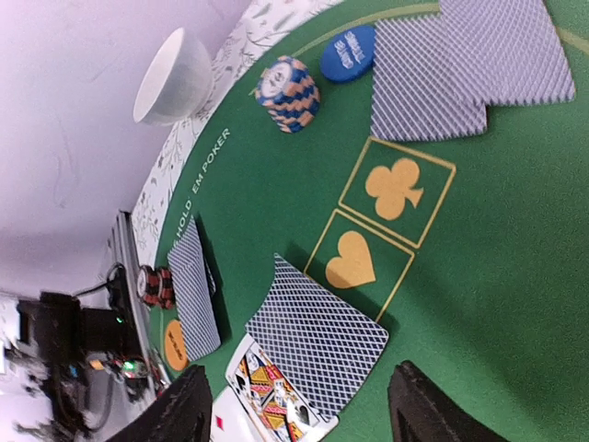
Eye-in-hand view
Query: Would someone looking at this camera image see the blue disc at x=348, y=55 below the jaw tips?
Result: No.
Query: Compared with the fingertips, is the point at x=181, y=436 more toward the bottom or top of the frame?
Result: Bottom.
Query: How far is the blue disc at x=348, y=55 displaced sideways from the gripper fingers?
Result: 1.3 in right.
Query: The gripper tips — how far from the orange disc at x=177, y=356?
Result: 8.4 in.
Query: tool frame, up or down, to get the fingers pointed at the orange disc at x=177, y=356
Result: Down.
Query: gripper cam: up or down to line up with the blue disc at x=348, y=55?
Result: Up.
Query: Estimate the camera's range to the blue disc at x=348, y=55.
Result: 7.4 in.
